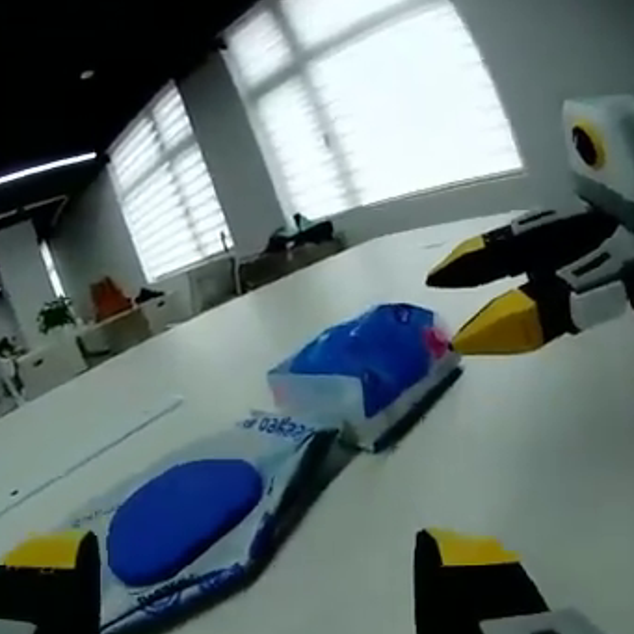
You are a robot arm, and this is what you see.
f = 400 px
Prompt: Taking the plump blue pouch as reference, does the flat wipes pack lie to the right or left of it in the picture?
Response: Left.

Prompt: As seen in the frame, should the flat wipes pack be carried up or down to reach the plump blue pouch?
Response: Up.

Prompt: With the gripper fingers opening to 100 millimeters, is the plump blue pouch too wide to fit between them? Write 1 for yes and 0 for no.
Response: 0

